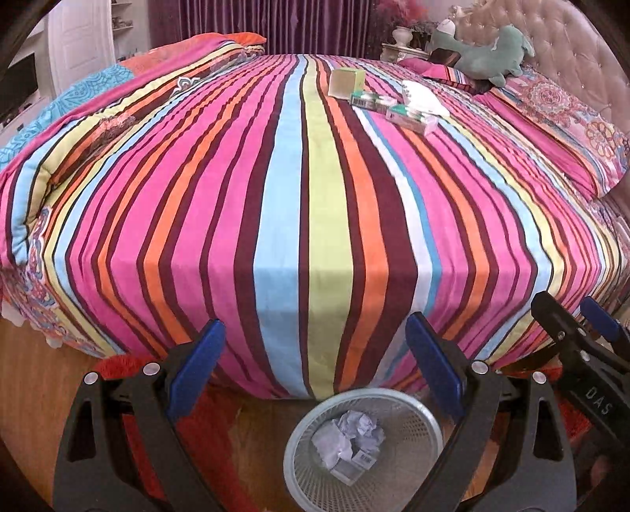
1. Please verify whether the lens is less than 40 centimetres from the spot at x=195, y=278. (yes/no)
yes
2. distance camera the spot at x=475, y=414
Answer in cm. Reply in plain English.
About 4.6 centimetres from the camera.
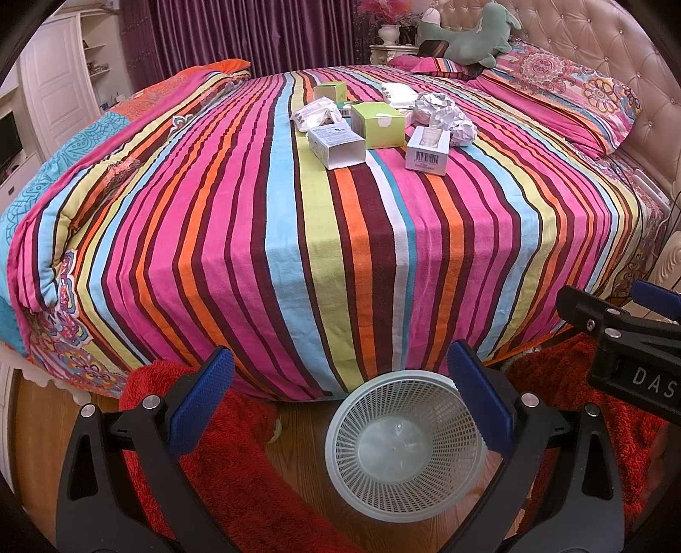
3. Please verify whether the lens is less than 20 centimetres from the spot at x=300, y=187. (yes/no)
no
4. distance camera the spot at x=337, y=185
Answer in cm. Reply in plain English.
About 26.6 centimetres from the camera.
